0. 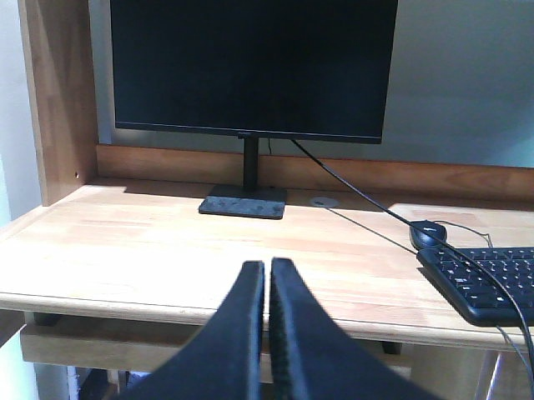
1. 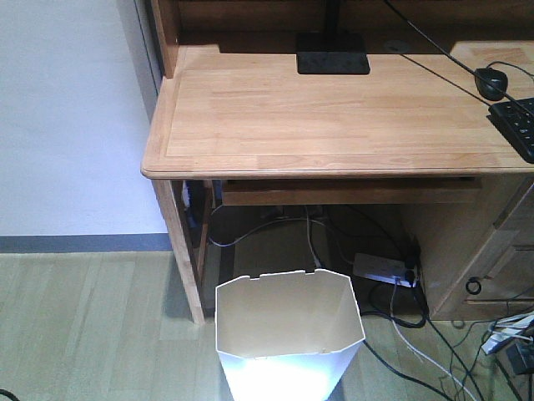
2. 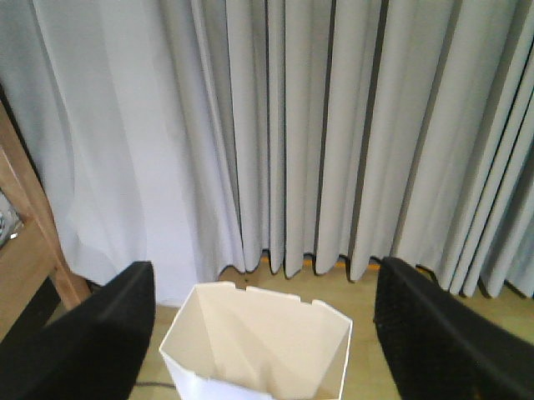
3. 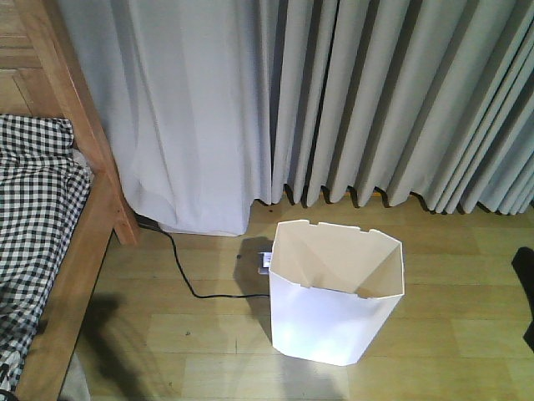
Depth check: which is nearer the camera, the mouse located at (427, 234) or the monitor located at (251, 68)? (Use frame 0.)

the mouse

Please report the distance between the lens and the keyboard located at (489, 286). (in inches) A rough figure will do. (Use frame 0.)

22 inches

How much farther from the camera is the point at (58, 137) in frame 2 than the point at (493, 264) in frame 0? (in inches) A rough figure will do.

18 inches

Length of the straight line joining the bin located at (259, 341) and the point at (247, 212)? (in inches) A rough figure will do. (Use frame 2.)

17 inches

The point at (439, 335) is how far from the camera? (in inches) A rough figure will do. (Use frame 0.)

20 inches

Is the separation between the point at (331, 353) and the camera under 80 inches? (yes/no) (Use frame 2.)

yes

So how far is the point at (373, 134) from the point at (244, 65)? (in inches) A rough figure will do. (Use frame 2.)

14 inches

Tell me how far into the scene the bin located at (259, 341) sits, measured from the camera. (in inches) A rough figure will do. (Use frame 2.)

35 inches

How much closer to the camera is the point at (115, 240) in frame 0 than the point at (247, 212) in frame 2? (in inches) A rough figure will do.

22 inches

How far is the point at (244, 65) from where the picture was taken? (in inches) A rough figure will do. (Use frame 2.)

39 inches

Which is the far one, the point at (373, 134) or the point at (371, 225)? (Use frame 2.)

the point at (371, 225)

